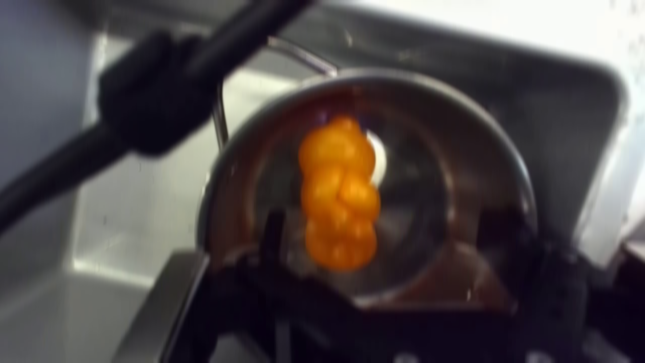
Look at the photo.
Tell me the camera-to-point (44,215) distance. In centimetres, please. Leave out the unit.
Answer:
19.7
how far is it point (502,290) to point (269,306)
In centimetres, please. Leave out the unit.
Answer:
9.6
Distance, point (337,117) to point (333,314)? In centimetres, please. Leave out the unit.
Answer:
10.3
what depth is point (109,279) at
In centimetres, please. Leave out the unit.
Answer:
21.7
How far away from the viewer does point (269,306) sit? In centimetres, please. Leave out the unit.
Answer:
9.9
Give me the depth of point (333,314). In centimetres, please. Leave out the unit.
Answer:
8.4
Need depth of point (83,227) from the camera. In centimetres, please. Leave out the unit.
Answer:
21.6
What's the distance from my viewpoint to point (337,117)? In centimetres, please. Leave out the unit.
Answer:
16.8
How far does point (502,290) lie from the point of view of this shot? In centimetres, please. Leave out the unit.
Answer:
14.4
